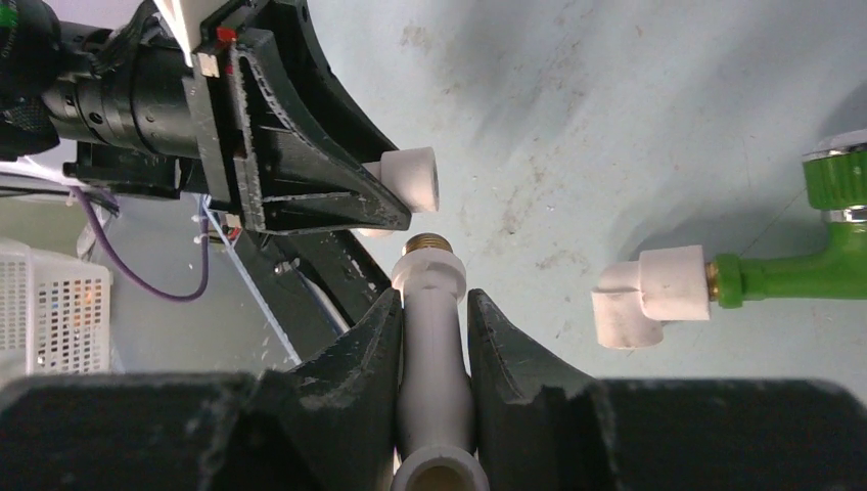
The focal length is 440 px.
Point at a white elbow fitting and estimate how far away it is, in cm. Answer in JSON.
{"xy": [651, 291], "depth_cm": 21.7}
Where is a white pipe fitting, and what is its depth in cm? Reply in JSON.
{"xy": [405, 169], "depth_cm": 24.2}
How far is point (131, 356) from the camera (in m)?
0.665
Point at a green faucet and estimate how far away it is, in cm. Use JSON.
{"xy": [826, 275], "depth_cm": 19.0}
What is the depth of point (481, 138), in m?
0.318
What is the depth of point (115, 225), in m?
0.704
